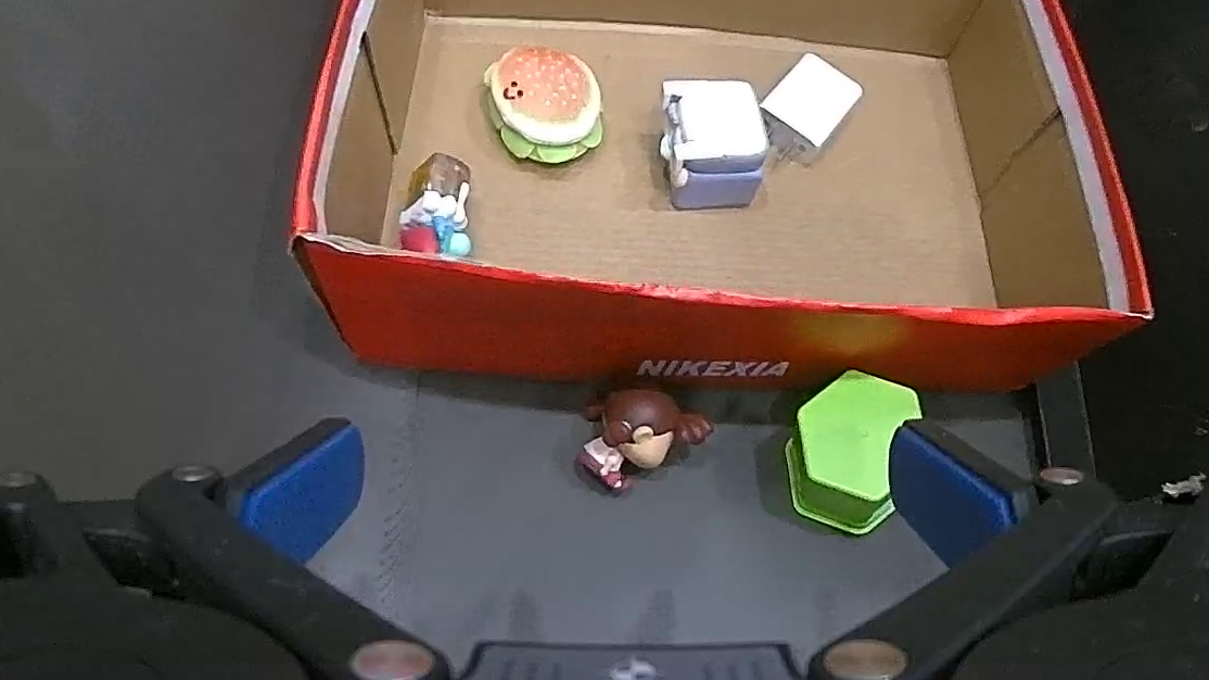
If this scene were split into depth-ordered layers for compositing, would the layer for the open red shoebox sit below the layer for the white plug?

No.

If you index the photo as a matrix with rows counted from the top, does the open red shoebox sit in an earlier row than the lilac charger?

No.

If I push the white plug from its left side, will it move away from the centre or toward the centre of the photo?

Away from the centre.

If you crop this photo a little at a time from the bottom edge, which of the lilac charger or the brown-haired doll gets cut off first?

The brown-haired doll.

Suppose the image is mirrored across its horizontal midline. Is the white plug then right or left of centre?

Right.

